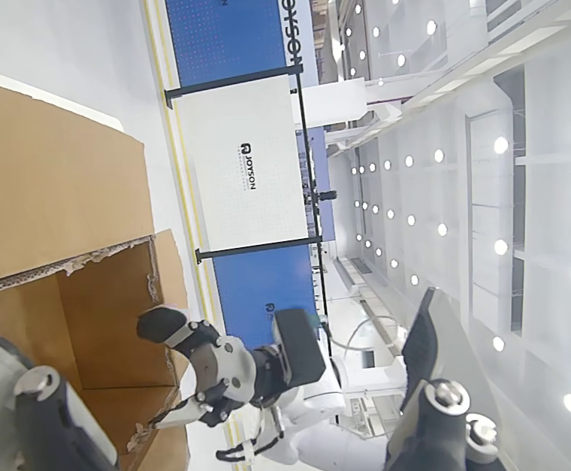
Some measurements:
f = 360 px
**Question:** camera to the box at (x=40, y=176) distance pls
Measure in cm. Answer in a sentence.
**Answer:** I'd say 23.7 cm.

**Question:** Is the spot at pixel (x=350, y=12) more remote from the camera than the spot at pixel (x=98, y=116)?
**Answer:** Yes

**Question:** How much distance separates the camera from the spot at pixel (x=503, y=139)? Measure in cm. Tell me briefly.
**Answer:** Approximately 503.9 cm.

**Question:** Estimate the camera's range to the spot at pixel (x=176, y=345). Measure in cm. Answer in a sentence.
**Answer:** That's 34.7 cm.

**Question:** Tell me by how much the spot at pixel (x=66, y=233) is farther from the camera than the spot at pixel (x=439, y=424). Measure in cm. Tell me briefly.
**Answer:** Close to 18.9 cm.

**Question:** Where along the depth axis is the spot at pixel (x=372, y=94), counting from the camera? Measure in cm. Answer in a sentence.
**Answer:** Its depth is about 598.7 cm.

